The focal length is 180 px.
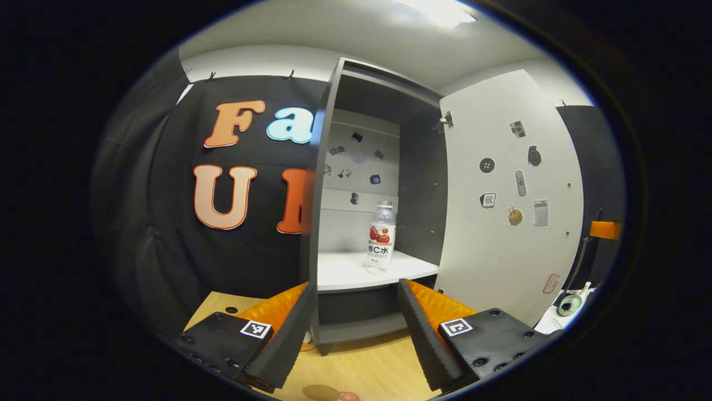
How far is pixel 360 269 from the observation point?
0.430 m

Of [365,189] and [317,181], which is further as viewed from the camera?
[365,189]

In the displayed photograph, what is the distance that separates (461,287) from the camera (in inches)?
13.12

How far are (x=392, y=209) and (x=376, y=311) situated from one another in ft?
1.410

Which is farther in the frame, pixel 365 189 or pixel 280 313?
pixel 365 189

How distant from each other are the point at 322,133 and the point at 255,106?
706 mm

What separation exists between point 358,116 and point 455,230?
602mm

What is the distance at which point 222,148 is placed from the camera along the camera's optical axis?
0.619m

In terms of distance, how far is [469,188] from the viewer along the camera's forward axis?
371 millimetres

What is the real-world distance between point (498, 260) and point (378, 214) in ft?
1.010

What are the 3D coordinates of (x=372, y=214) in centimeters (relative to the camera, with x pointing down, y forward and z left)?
(5.0, 65.1, -6.9)

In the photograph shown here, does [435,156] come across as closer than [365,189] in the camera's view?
Yes

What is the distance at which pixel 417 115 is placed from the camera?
1.871ft

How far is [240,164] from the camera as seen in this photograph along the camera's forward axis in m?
0.655

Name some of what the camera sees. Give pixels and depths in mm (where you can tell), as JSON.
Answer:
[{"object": "round brown coaster", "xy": [320, 392]}, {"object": "cabinet door", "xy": [512, 195]}, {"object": "white shelf", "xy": [345, 273], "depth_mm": 395}, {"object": "bottle", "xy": [380, 236], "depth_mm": 400}, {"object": "grey cabinet", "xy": [320, 184], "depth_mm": 303}]

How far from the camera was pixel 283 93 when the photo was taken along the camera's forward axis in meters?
0.744

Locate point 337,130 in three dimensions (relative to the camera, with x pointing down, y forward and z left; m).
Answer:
(-0.316, 0.631, 0.063)

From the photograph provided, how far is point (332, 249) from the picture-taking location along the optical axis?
23.74 inches
